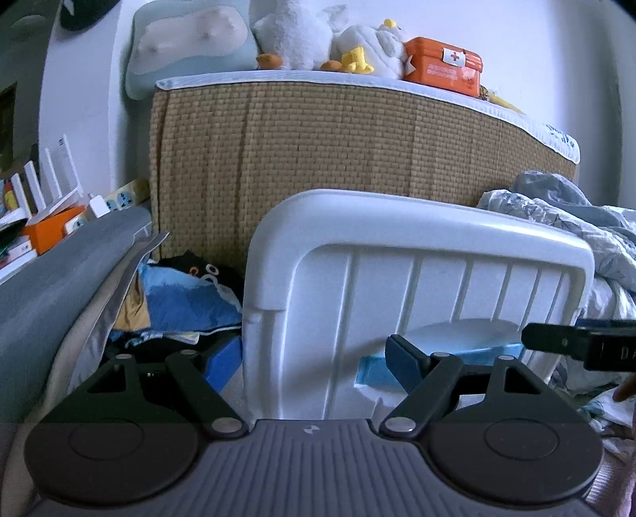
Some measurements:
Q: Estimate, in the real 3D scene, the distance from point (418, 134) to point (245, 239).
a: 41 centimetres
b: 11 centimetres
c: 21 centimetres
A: a
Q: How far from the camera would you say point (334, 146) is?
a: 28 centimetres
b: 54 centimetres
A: b
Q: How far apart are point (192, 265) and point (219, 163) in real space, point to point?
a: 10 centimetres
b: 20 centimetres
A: b
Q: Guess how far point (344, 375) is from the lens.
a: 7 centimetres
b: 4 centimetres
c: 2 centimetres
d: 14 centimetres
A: d
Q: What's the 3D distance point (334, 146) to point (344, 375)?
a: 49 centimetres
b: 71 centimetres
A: a
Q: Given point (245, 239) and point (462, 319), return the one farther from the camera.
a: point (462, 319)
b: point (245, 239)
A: b
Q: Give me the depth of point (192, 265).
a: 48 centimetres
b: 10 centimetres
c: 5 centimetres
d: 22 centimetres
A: a
